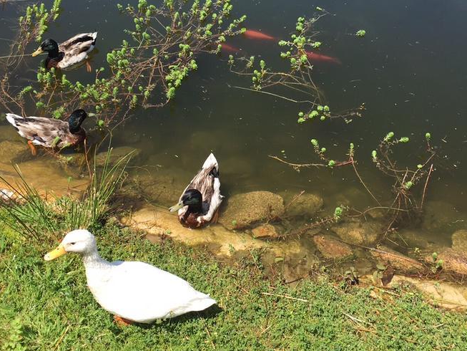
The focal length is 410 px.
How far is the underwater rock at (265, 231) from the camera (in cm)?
543.0
